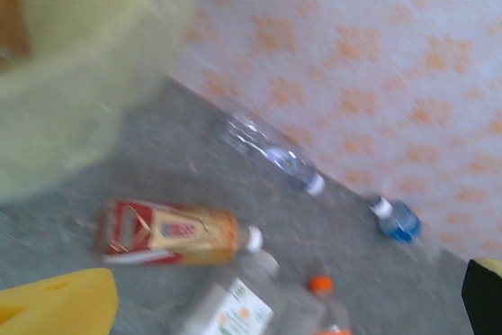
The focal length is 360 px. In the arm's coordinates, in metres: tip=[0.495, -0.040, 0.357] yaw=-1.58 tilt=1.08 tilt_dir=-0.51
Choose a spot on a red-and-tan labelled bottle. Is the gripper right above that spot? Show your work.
Red-and-tan labelled bottle: at (166, 234)
Where the gripper would land: (55, 301)
Error right in the picture ≈ 0.072 m
Error up in the picture ≈ 0.061 m
Picture right, in the arm's axes = (cos(yaw), sin(yaw)) = (cos(-1.58), sin(-1.58)) = (-0.009, -1.000)
Picture up, in the arm's axes = (-sin(yaw), cos(yaw)) = (1.000, -0.009)
Move = error right * picture right + error up * picture up = 0.072 * (-0.009, -1.000) + 0.061 * (1.000, -0.009) = (0.060, -0.073) m
Target = tip + move = (0.495, -0.040) + (0.060, -0.073) = (0.555, -0.113) m
Distance to move = sqrt(0.060^2 + (-0.073)^2) = 0.094 m
Lined up (within 0.02 m)? 0.094 >= 0.02, so no
